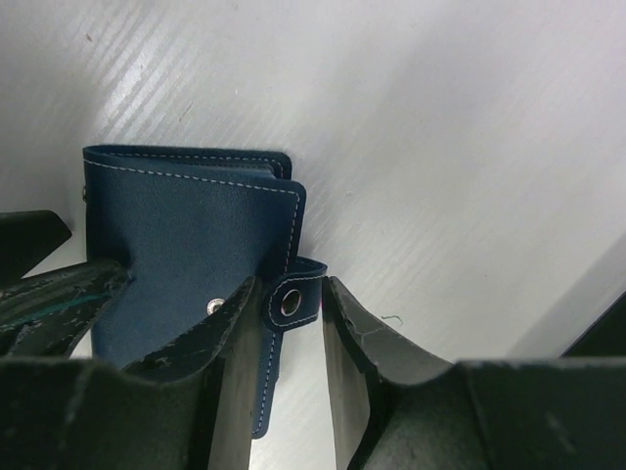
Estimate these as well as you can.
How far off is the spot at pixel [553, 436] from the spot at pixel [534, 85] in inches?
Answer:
6.6 inches
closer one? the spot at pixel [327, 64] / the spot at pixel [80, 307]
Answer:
the spot at pixel [80, 307]
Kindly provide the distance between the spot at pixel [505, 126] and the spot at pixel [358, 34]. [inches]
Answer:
2.7 inches
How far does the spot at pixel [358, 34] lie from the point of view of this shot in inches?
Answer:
5.9 inches
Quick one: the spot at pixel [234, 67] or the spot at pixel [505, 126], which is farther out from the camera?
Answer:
the spot at pixel [505, 126]
